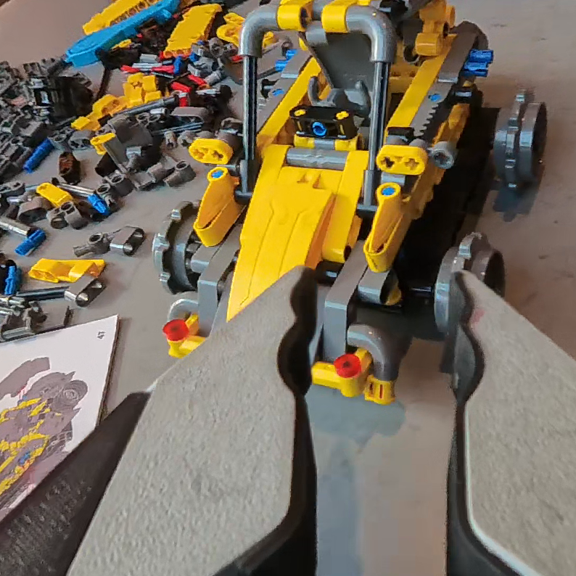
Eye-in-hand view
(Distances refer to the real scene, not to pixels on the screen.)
Measured point to point, the spot at column 141, row 12 and the spot at column 348, row 257 are 0.346 metres apart.
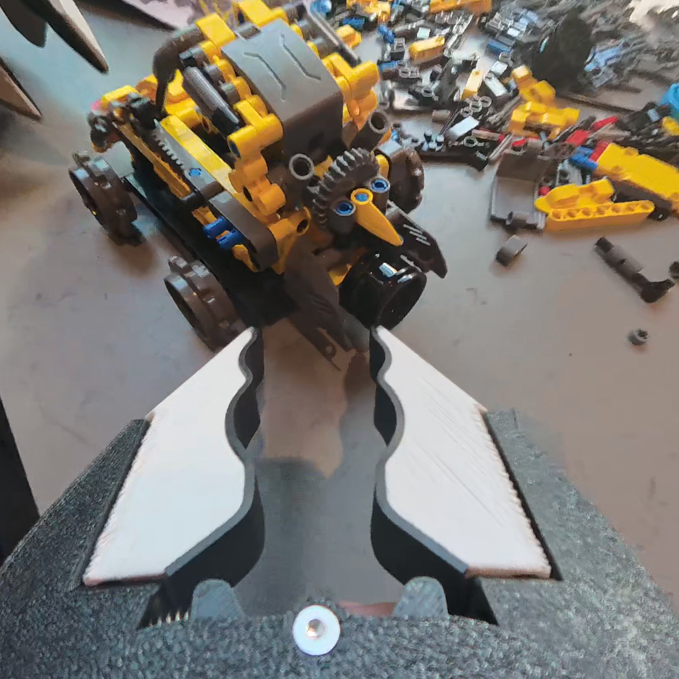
Measured point to point, the black gear located at column 338, row 189 and the vehicle located at column 255, row 153 are 0.028 metres apart.
